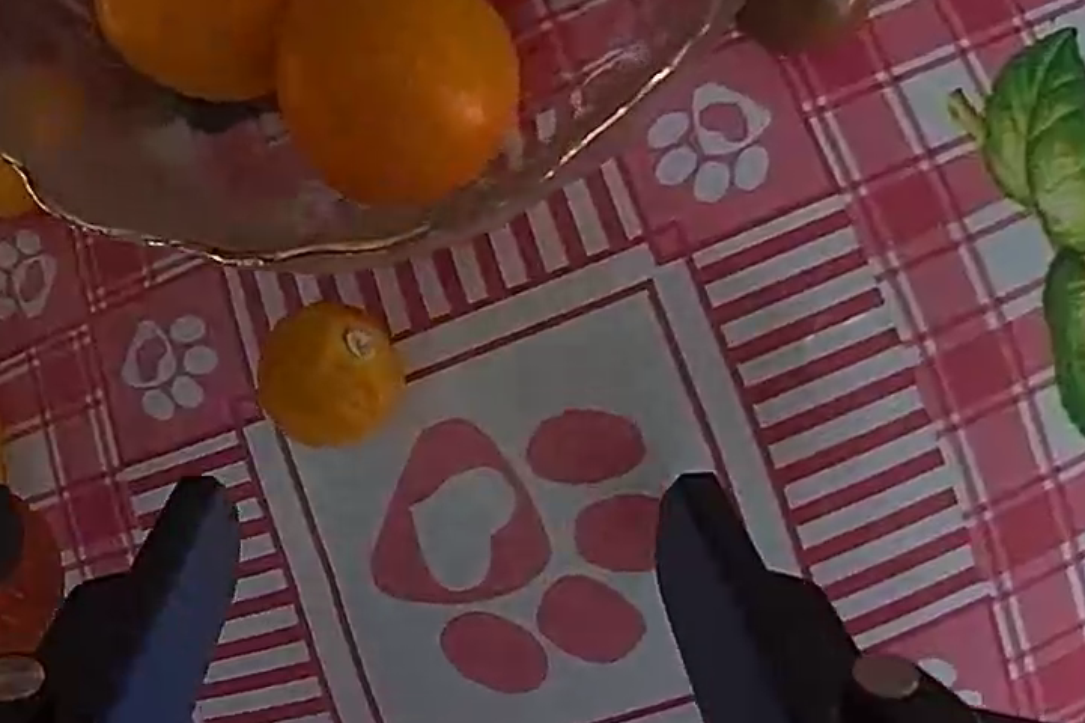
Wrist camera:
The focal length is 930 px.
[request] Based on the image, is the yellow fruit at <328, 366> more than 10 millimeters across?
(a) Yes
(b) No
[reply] a
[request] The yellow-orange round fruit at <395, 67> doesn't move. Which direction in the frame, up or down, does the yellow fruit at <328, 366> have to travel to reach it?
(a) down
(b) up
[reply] b
